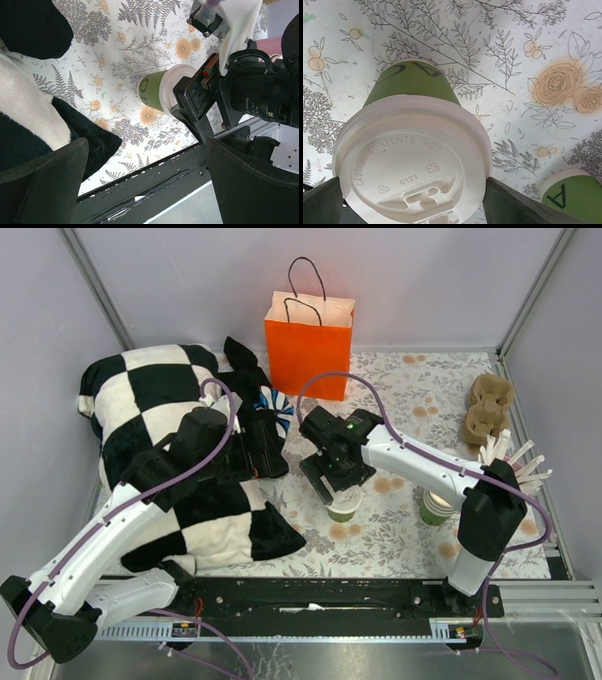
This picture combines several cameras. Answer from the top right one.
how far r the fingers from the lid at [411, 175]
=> 15mm.
